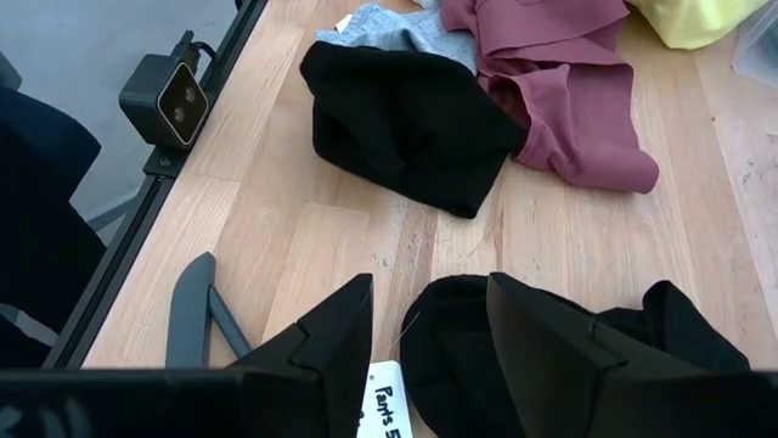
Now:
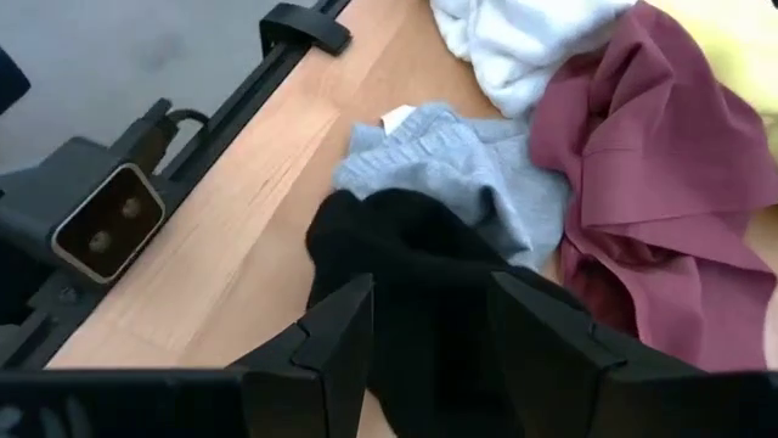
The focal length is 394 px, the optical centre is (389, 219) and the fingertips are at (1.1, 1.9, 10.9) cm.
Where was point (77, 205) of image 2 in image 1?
[163, 85]
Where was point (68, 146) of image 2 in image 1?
[146, 60]
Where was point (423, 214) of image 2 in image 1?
[375, 53]
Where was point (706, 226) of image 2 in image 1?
[577, 44]
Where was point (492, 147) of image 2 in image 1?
[417, 26]
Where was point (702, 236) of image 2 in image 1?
[572, 50]
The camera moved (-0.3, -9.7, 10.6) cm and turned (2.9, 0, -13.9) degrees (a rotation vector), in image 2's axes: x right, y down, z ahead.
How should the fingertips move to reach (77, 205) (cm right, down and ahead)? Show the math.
In image 1: (163, 85)
Lens distortion: small
Without the rotation = (163, 85) rotated by (-2.9, 0, 13.9) degrees = (203, 58)
Parallax in y = 58 - 205 = -147 px
Pixels from centre = 58 - 219 = -161 px
Depth = (focal length * move down - pixels from centre * move ahead) / parallax = (394 * (-9.7) - (-161) * 10.6) / (-147) = (-3821.8 - (-1706.6)) / (-147) = -2115.2 / (-147) = 14.4 cm
Right of the camera ~ -11.6 cm
Down from the camera ~ -0.5 cm
From the fingertips = (right, down, depth) - fingertips = (-11.6, -0.5, 14.4) - (1.1, 1.9, 10.9) = (-12.7, -2.4, 3.5) cm
Would the fingertips close on that exact spot? no
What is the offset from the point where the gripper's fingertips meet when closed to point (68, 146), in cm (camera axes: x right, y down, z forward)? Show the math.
In image 1: (146, 60)
Lens distortion: small
Without the rotation = (146, 60) rotated by (-2.9, 0, 13.9) degrees = (193, 31)
Parallax in x = 193 - 68 = 125 px
Pixels from centre = 193 - 389 = -196 px
Depth = (focal length * move right - pixels from centre * move ahead) / parallax = (394 * (-0.3) - (-196) * 10.6) / 125 = (-118.2 - (-2077.6)) / 125 = 1959.4 / 125 = 15.7 cm
Right of the camera ~ -13.0 cm
Down from the camera ~ -3.0 cm
From the fingertips = (right, down, depth) - fingertips = (-13.0, -3.0, 15.7) - (1.1, 1.9, 10.9) = (-14.1, -4.9, 4.8) cm
Would the fingertips close on that exact spot? no
